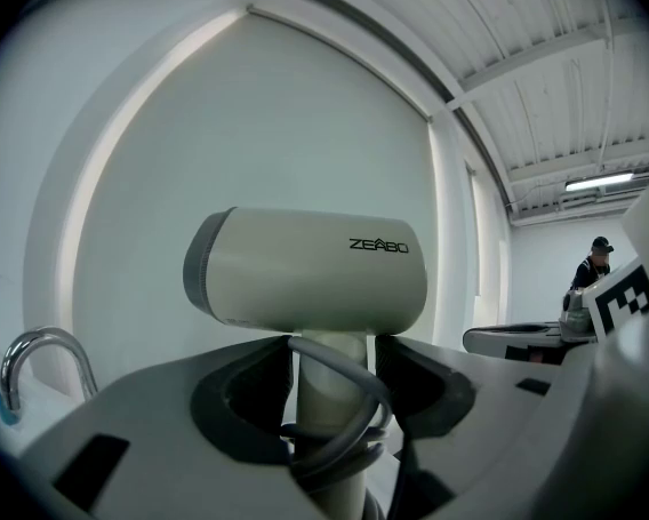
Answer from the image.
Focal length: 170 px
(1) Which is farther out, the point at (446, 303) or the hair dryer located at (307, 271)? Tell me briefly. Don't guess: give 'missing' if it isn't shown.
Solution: It would be the point at (446, 303).
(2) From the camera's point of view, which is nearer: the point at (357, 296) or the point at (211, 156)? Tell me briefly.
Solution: The point at (357, 296) is closer to the camera.
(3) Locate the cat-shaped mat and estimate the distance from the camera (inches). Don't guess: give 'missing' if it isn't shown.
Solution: missing
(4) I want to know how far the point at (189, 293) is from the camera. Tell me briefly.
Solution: 3.0 in or so.
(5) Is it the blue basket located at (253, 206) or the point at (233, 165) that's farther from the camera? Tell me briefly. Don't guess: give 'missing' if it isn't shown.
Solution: missing
